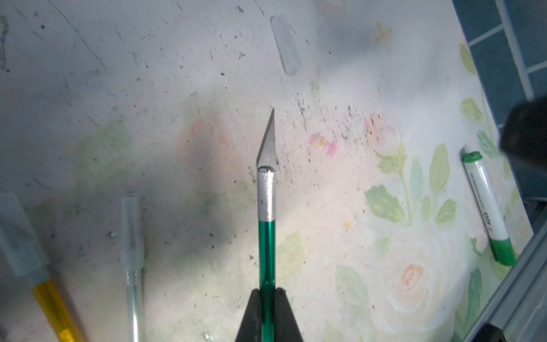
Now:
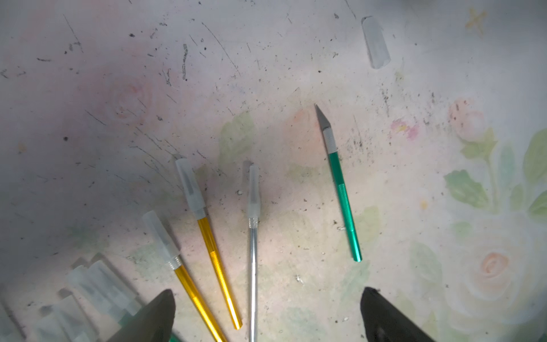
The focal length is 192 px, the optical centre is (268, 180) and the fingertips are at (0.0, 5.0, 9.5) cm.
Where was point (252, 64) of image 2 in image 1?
[125, 57]
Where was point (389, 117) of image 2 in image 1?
[306, 131]
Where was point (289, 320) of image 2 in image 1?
out of view
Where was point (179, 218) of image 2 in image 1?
[4, 286]
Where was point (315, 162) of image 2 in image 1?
[223, 186]
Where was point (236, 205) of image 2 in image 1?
[109, 254]
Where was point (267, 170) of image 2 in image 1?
[156, 200]
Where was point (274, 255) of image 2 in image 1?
[171, 313]
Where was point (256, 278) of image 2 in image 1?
out of view
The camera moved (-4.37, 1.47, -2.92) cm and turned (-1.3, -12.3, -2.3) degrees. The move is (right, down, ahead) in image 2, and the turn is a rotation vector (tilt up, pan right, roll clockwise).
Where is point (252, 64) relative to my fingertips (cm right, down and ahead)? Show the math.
Same point in image 1: (125, 57)
Lens distortion: small
Corrected for the turn = (125, 57) rotated by (1.3, 12.3, 2.3) degrees = (184, 62)
Shift in x = 184 - 252 = -68 px
Pixels from centre = 184 - 268 = -84 px
Depth = (focal length · move right - pixels from centre · move ahead) / shift = (192 · (-4.37) - (-84) · (-2.92)) / (-68) = (-839.04 - 245.28) / (-68) = -1084.32 / (-68) = 15.9 cm
Right of the camera ≈ -1.3 cm
Down from the camera ≈ -9.0 cm
Offset = (right, down, depth) - fingertips = (-1.3, -9.0, 15.9) - (0.0, 5.0, 9.5) = (-1.3, -14.0, 6.4) cm
Between the fingers? no
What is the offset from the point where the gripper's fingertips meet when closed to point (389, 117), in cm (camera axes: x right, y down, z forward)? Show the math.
Same point in image 1: (306, 131)
Lens distortion: small
Corrected for the turn = (306, 131) rotated by (1.3, 12.3, 2.3) degrees = (354, 125)
Shift in x = 354 - 389 = -35 px
Pixels from centre = 354 - 268 = 86 px
Depth = (focal length · move right - pixels from centre · move ahead) / shift = (192 · (-4.37) - 86 · (-2.92)) / (-35) = (-839.04 - (-251.12)) / (-35) = -587.92 / (-35) = 16.8 cm
Right of the camera ≈ 10.6 cm
Down from the camera ≈ -5.2 cm
Offset = (right, down, depth) - fingertips = (10.6, -5.2, 16.8) - (0.0, 5.0, 9.5) = (10.6, -10.2, 7.3) cm
Between the fingers? no
